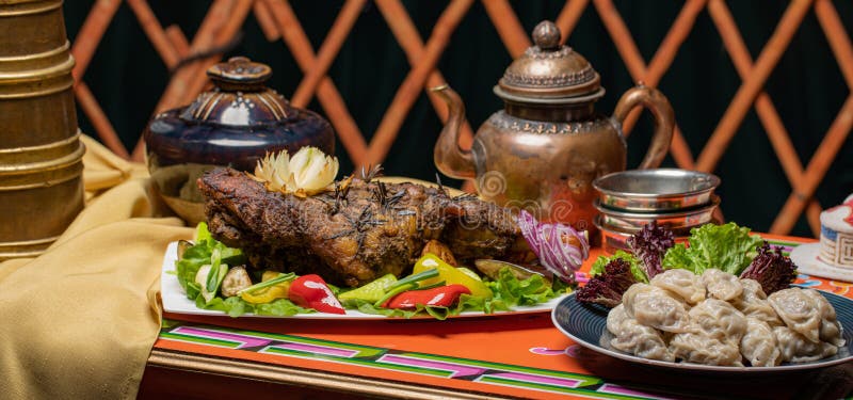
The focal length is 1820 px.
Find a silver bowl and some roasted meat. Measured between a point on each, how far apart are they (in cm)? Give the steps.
Silver bowl: pixel (656, 190), depth ≈ 191.1 cm
Roasted meat: pixel (352, 226), depth ≈ 171.8 cm
Offset across the image ≈ 31.4 cm
Depth offset = 191.1 - 171.8 = 19.3 cm
Straight-line distance = sqrt(offset across the image^2 + depth offset^2) = sqrt(31.4^2 + 19.3^2) = 36.9 cm
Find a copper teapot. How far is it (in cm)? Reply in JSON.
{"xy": [549, 134], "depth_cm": 190.7}
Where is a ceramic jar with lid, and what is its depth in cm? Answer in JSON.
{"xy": [227, 133], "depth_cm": 197.1}
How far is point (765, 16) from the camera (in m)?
2.243
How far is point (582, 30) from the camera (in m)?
2.298
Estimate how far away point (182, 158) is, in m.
1.986
